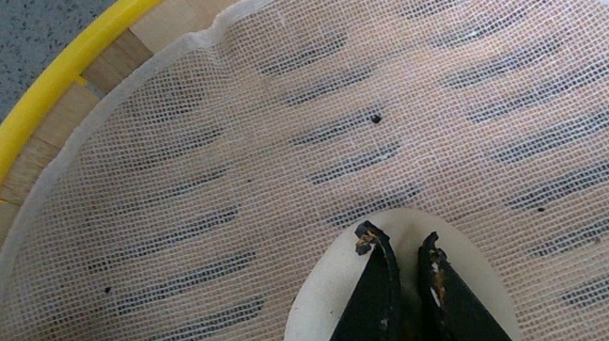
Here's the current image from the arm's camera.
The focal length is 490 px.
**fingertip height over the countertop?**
Around 54 millimeters.

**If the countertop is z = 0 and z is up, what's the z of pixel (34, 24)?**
Around 0 millimeters.

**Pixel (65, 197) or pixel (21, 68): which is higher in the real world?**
Pixel (65, 197).

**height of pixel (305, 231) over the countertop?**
Around 28 millimeters.

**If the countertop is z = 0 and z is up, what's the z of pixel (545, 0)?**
Around 37 millimeters.

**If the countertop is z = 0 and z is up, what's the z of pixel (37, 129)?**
Around 60 millimeters.

